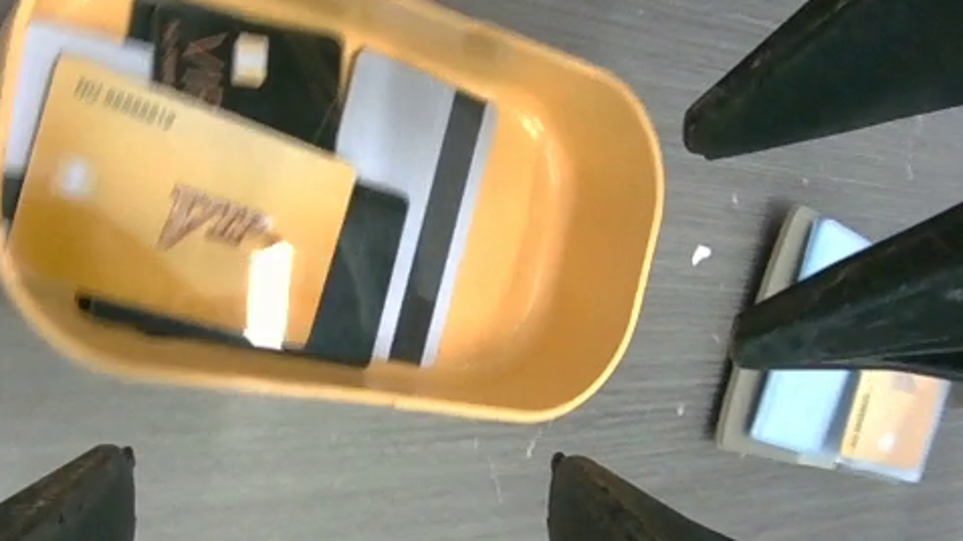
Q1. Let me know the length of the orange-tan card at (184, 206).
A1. Approx. 8.4 cm.

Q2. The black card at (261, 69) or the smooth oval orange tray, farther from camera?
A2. The smooth oval orange tray.

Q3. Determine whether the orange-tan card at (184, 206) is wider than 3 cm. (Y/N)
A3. Y.

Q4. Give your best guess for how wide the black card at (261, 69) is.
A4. Approx. 2.3 cm.

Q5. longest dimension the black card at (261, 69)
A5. Approx. 5.2 cm.

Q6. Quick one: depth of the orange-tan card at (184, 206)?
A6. Approx. 22.7 cm.

